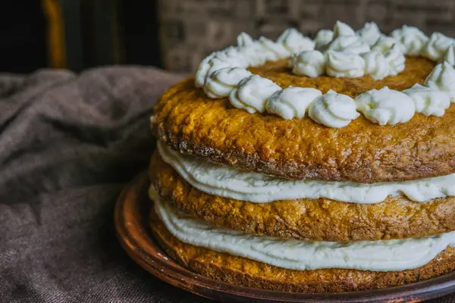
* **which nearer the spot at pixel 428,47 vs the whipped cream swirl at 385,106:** the whipped cream swirl at 385,106
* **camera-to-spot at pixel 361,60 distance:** 545mm
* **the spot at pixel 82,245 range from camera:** 609mm
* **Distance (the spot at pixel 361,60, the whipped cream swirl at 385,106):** 76mm
